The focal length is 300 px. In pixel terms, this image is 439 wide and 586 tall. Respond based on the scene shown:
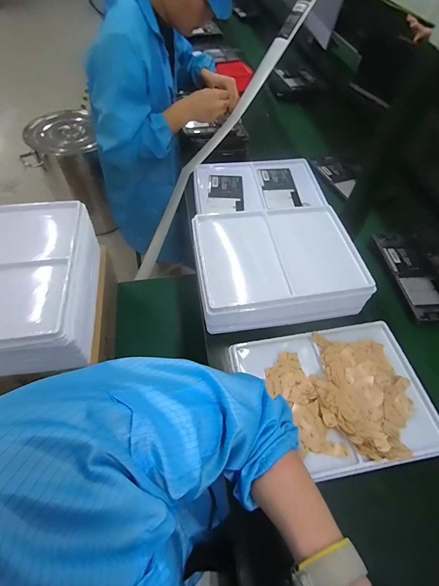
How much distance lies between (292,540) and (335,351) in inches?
14.14

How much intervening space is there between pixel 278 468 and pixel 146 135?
82.4 centimetres

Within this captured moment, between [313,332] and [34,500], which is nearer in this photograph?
[34,500]

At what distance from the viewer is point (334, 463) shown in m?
0.471

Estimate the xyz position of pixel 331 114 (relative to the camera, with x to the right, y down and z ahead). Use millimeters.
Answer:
(475, -755, 1274)

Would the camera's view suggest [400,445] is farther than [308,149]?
No

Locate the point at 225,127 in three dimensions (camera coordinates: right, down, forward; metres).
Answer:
(0.016, -0.465, 0.848)

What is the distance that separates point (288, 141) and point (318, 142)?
0.451 feet

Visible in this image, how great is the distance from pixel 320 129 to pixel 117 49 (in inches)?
36.62

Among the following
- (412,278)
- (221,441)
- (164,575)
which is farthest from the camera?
(412,278)

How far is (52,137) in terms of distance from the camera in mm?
1477

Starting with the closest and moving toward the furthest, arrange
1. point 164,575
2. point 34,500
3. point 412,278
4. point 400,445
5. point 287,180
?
point 34,500 < point 164,575 < point 400,445 < point 412,278 < point 287,180

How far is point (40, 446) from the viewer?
0.516 feet

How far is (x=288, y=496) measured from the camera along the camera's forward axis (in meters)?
0.295

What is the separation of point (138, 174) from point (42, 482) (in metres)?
0.910

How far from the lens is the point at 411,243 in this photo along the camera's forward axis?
762 millimetres

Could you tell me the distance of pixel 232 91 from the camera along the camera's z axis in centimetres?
94.4

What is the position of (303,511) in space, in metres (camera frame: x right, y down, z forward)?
(0.079, 0.205, 0.283)

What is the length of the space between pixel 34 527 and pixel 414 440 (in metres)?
0.560

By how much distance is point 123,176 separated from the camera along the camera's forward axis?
0.927 metres

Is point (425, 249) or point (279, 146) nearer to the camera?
point (425, 249)

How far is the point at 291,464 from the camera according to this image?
1.025 ft

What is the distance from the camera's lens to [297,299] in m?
0.558
